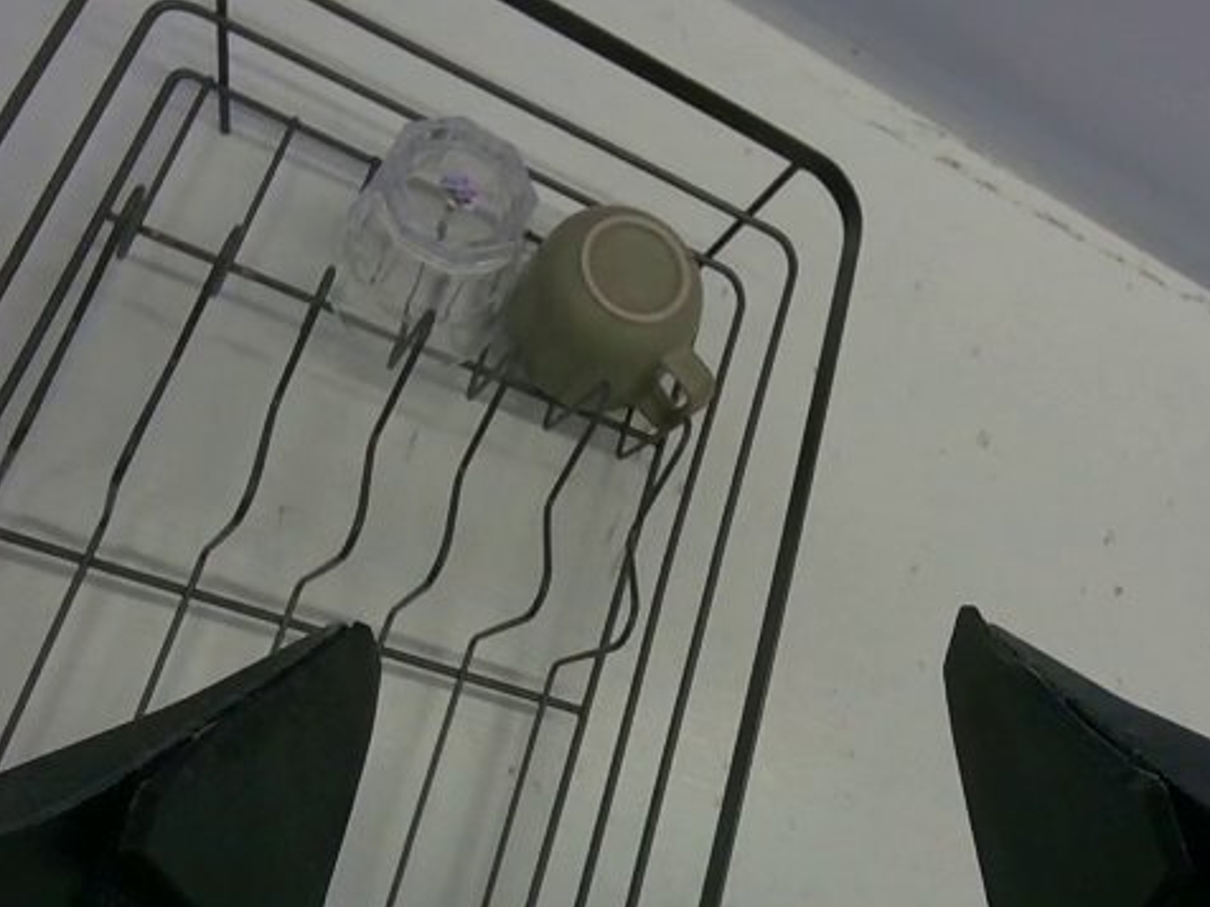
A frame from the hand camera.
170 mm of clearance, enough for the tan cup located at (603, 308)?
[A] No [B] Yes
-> [B]
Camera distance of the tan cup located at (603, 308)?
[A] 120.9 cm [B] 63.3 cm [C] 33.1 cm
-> [C]
